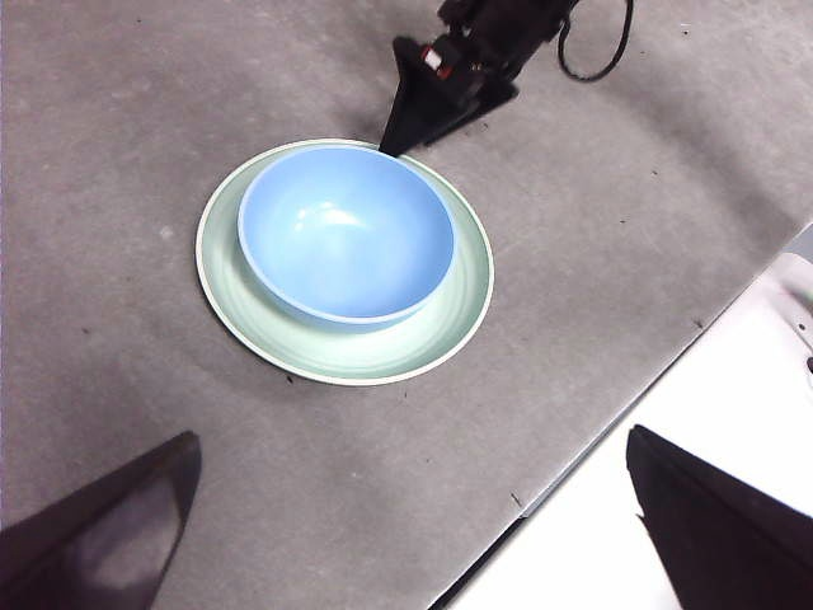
Still short of the blue bowl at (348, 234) after the jaws advance 20 centimetres straight ahead? yes
gripper axis vs the green plate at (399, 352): inside 4.2 centimetres? no
how far sideways is the blue bowl from the tool tip left by 5.1 centimetres
What distance is the green plate from the camera at? roughly 38.6 centimetres
